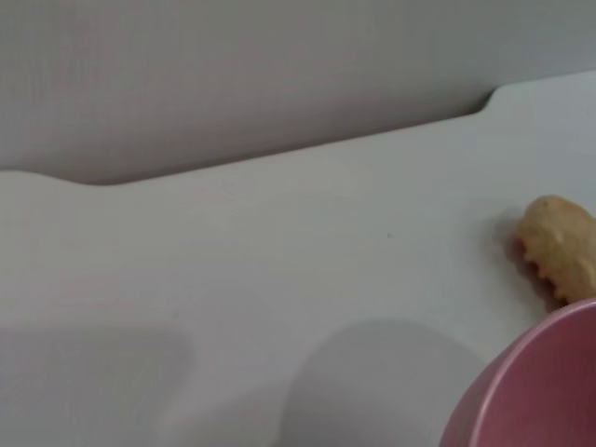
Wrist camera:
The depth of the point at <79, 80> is 28.6 cm.
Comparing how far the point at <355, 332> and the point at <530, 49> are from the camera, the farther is the point at <530, 49>.
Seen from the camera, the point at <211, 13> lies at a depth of 29.1 cm.
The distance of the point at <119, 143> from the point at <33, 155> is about 4.7 cm.
